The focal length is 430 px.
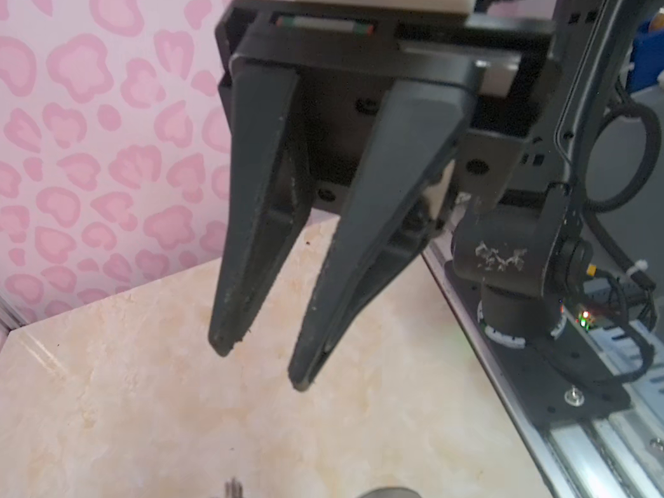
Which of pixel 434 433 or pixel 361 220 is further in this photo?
pixel 434 433

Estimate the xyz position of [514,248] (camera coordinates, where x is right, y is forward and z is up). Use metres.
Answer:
(0.129, 0.363, -0.001)

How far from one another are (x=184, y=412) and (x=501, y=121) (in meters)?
0.449

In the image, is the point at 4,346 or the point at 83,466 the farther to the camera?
the point at 4,346

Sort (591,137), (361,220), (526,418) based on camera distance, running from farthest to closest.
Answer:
(526,418) → (591,137) → (361,220)

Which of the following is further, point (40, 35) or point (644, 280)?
point (40, 35)

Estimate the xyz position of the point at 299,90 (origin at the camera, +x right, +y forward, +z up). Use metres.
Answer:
(-0.011, 0.134, 0.044)

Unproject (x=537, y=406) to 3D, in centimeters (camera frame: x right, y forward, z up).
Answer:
(16.5, 40.6, -12.6)

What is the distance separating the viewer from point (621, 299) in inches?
18.34

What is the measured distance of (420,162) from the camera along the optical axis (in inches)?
4.73

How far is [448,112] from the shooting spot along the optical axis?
0.399 feet

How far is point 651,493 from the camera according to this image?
1.168 ft

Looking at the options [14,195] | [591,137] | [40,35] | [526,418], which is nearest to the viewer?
[591,137]

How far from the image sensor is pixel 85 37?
0.519m

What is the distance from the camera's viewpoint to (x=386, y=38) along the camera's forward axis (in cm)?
13.4

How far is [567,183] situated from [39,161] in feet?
2.135

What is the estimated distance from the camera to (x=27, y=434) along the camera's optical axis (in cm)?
49.1

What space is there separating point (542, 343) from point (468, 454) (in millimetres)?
117

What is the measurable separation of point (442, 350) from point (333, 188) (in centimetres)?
34.2

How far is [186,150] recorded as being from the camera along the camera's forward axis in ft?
2.086

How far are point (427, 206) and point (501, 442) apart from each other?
1.025 ft

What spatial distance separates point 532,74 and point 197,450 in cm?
43.6

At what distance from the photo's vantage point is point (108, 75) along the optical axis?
55.1 cm
